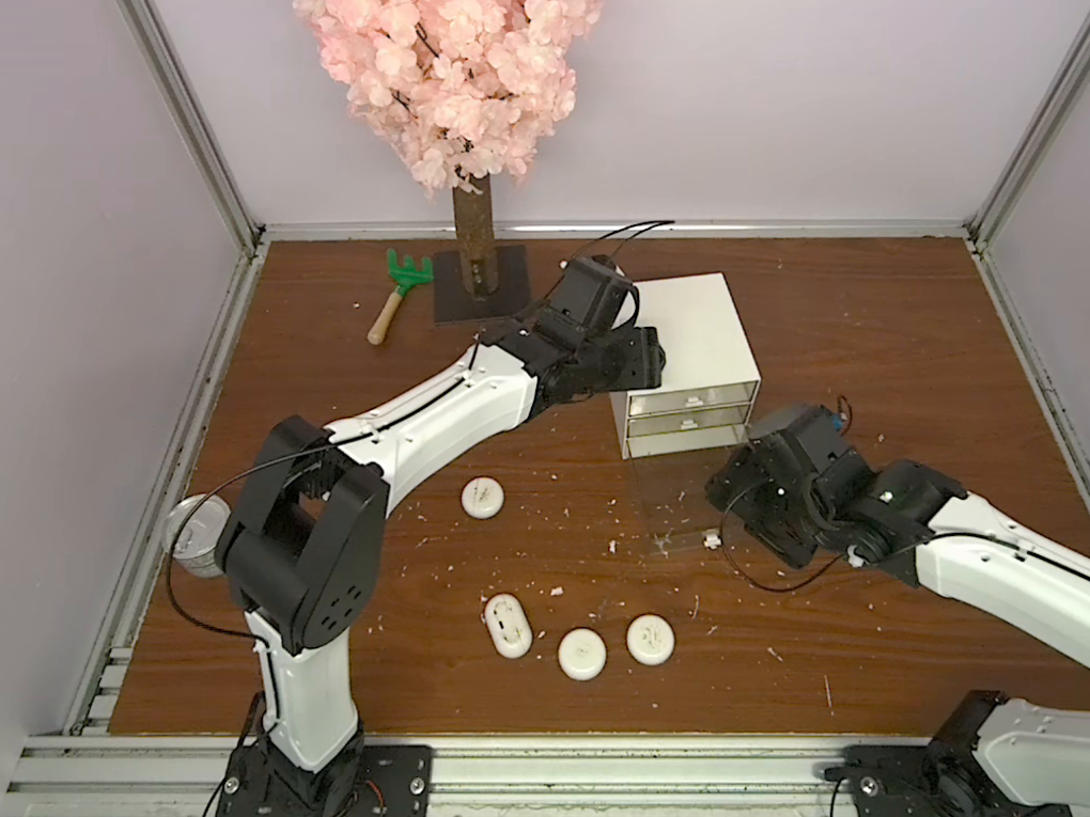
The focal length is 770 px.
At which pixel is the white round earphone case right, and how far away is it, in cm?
(651, 634), 82.0 cm
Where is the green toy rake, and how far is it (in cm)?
(405, 276), 118.6 cm
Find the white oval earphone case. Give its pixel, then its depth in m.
(510, 625), 0.830 m
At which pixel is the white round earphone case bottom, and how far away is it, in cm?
(582, 653), 81.2 cm
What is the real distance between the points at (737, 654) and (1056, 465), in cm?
49.1
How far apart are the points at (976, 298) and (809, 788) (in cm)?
73.1
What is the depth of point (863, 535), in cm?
57.4
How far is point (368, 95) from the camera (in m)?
0.809
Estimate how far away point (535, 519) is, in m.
0.930
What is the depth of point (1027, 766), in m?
0.593
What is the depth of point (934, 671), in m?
0.834
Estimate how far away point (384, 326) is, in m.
1.104
